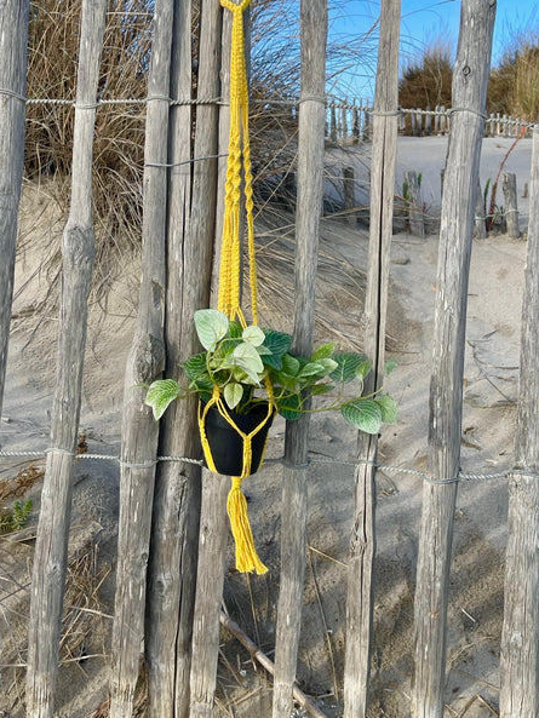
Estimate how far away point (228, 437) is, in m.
1.812
